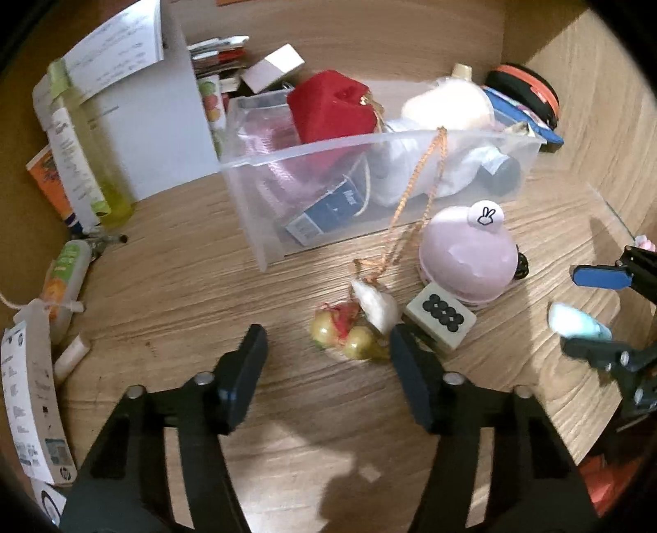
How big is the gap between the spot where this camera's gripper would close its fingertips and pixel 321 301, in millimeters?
20

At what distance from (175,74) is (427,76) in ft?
1.299

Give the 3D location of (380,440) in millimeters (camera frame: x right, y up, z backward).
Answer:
(24, -81, -93)

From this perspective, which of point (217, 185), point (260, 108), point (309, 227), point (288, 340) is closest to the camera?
point (288, 340)

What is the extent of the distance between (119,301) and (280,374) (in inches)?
5.80

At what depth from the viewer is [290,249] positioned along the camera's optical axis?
160mm

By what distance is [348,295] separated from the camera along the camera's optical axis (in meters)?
0.145

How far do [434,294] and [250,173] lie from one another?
4.24 inches

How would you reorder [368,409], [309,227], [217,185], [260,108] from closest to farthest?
[368,409] → [309,227] → [260,108] → [217,185]

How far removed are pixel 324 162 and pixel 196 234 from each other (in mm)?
131

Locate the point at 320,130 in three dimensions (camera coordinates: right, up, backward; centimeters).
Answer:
(-0.4, 7.5, -12.7)

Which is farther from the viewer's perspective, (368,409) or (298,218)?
(298,218)

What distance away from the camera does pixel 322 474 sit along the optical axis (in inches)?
3.32

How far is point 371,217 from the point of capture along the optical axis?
0.162m

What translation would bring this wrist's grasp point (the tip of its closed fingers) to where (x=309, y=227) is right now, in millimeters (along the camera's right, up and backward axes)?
(-11, 57, -19)

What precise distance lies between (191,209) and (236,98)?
11.7 cm

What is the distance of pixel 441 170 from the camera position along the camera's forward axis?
0.432 ft

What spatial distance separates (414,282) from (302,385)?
0.088 metres

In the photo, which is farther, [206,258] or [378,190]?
[206,258]

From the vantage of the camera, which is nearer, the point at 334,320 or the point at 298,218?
the point at 334,320

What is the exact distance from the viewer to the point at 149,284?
0.514ft

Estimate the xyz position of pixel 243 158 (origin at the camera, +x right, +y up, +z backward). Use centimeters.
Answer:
(-3.8, 4.8, -10.2)

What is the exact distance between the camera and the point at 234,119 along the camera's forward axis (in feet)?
0.467

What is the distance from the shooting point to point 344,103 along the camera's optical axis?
0.119 meters

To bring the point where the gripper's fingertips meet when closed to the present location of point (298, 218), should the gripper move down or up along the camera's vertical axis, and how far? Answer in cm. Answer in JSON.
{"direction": "up", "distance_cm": 6.1}

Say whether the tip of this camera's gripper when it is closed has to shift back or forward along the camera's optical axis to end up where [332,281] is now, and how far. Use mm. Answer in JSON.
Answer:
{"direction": "forward", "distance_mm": 21}

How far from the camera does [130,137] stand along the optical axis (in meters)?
0.181
